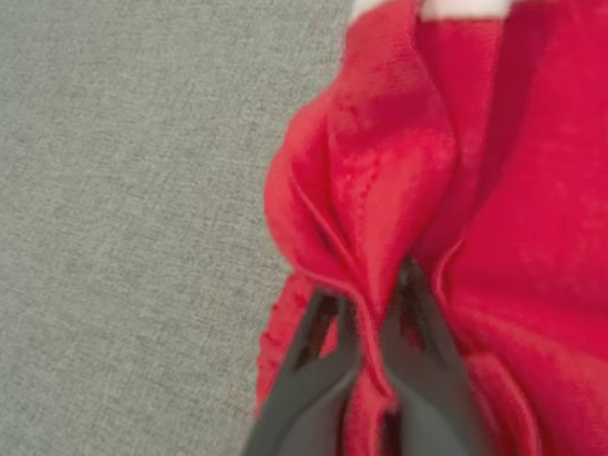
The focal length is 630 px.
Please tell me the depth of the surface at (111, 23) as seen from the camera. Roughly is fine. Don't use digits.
twenty-six centimetres
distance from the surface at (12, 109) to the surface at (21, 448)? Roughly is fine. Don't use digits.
fourteen centimetres
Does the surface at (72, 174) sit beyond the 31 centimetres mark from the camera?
no
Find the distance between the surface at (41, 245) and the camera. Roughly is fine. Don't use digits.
twenty-two centimetres
